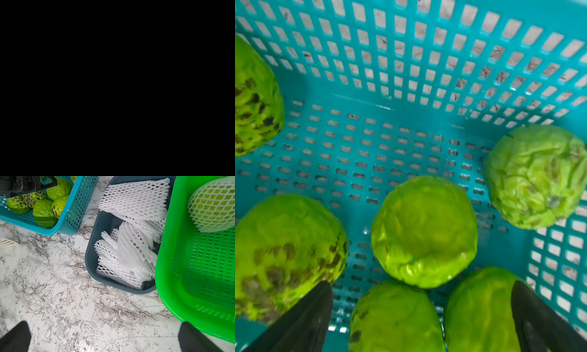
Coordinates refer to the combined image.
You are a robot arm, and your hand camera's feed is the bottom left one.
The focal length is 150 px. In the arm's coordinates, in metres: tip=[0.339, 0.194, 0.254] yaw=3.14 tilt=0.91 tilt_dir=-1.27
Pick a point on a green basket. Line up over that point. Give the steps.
Green basket: pixel (165, 264)
Spot straight below the gripper: (151, 319)
Offset right in the image ≈ 0.039 m
Offset up in the image ≈ 0.077 m
Image right, in the arm's axes = (cos(yaw), sin(yaw)) = (cos(3.14), sin(3.14)) = (-1.000, 0.002)
Image up, in the arm's axes = (-sin(yaw), cos(yaw)) = (-0.002, -1.000)
Move = offset right * image right + offset up * image up = 0.039 * (-1.000, 0.002) + 0.077 * (-0.002, -1.000) = (-0.039, -0.077) m
Target = tip + move = (0.339, 0.194) + (-0.039, -0.077) = (0.300, 0.117) m
Distance to move = sqrt((-0.039)^2 + (-0.077)^2) = 0.086 m
Lined up before moving (within 0.02 m)? 0.086 >= 0.02, so no
